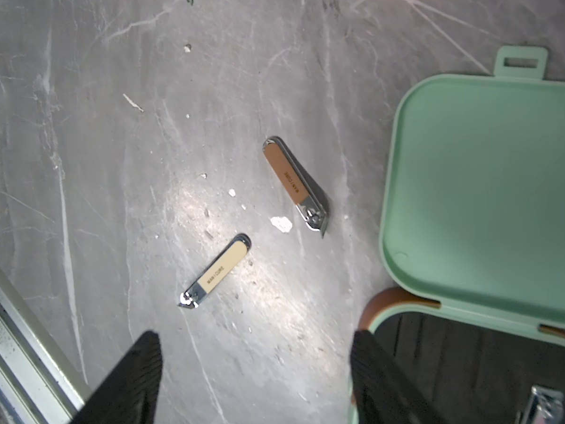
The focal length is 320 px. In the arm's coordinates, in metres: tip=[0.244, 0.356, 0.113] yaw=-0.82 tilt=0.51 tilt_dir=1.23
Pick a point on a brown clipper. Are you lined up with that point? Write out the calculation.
Brown clipper: at (296, 185)
Spot straight below the gripper: (282, 257)
Gap right in the image ~ 0.009 m
Gap up in the image ~ 0.042 m
Image right, in the arm's axes = (cos(yaw), sin(yaw)) = (cos(-0.82), sin(-0.82)) = (0.682, -0.731)
Image up, in the arm's axes = (-sin(yaw), cos(yaw)) = (0.731, 0.682)
Move = gap right * image right + gap up * image up = 0.009 * (0.682, -0.731) + 0.042 * (0.731, 0.682) = (0.037, 0.022) m
Goal = tip + move = (0.244, 0.356) + (0.037, 0.022) = (0.281, 0.378) m
Distance to move = sqrt(0.037**2 + 0.022**2) = 0.043 m
Lined up (within 0.02 m)? 0.043 >= 0.02, so no
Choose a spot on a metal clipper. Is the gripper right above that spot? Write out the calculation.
Metal clipper: at (538, 422)
Spot straight below the gripper: (282, 257)
Gap right in the image ~ 0.130 m
Gap up in the image ~ -0.067 m
Image right, in the arm's axes = (cos(yaw), sin(yaw)) = (cos(-0.82), sin(-0.82)) = (0.682, -0.731)
Image up, in the arm's axes = (-sin(yaw), cos(yaw)) = (0.731, 0.682)
Move = gap right * image right + gap up * image up = 0.130 * (0.682, -0.731) + (-0.067) * (0.731, 0.682) = (0.040, -0.141) m
Goal = tip + move = (0.244, 0.356) + (0.040, -0.141) = (0.284, 0.215) m
Distance to move = sqrt(0.040**2 + (-0.141)**2) = 0.147 m
Lined up (within 0.02 m)? 0.147 >= 0.02, so no
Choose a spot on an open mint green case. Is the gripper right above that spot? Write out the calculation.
Open mint green case: at (513, 195)
Spot straight below the gripper: (282, 257)
Gap right in the image ~ 0.119 m
Gap up in the image ~ 0.039 m
Image right, in the arm's axes = (cos(yaw), sin(yaw)) = (cos(-0.82), sin(-0.82)) = (0.682, -0.731)
Image up, in the arm's axes = (-sin(yaw), cos(yaw)) = (0.731, 0.682)
Move = gap right * image right + gap up * image up = 0.119 * (0.682, -0.731) + 0.039 * (0.731, 0.682) = (0.110, -0.060) m
Goal = tip + move = (0.244, 0.356) + (0.110, -0.060) = (0.354, 0.296) m
Distance to move = sqrt(0.110**2 + (-0.060)**2) = 0.125 m
Lined up (within 0.02 m)? 0.125 >= 0.02, so no
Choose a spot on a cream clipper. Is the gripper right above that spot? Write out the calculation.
Cream clipper: at (217, 269)
Spot straight below the gripper: (282, 257)
Gap right in the image ~ -0.039 m
Gap up in the image ~ -0.008 m
Image right, in the arm's axes = (cos(yaw), sin(yaw)) = (cos(-0.82), sin(-0.82)) = (0.682, -0.731)
Image up, in the arm's axes = (-sin(yaw), cos(yaw)) = (0.731, 0.682)
Move = gap right * image right + gap up * image up = -0.039 * (0.682, -0.731) + (-0.008) * (0.731, 0.682) = (-0.032, 0.023) m
Goal = tip + move = (0.244, 0.356) + (-0.032, 0.023) = (0.212, 0.379) m
Distance to move = sqrt((-0.032)**2 + 0.023**2) = 0.039 m
Lined up (within 0.02 m)? 0.039 >= 0.02, so no
